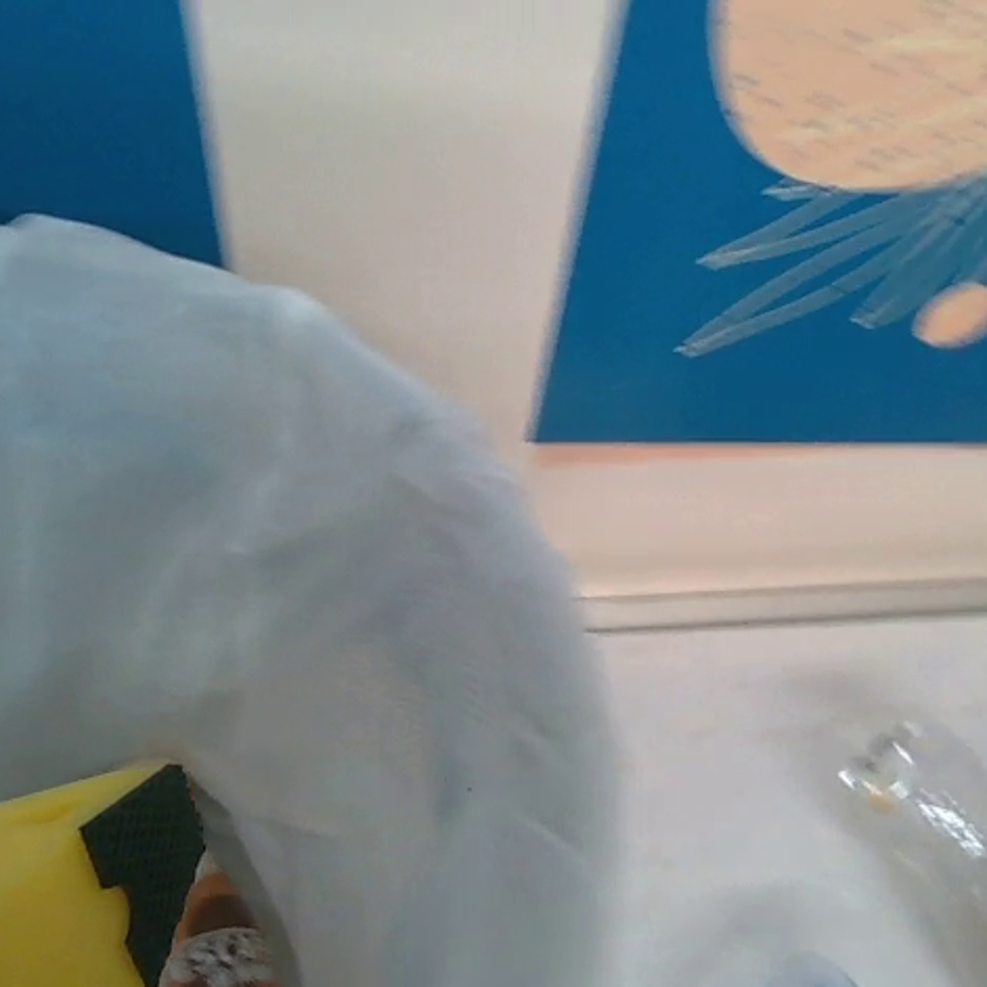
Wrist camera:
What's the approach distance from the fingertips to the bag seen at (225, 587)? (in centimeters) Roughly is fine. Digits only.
14

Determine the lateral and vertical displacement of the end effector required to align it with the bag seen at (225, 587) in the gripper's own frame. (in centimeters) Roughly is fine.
left by 11, then down by 6

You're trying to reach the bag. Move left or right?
left

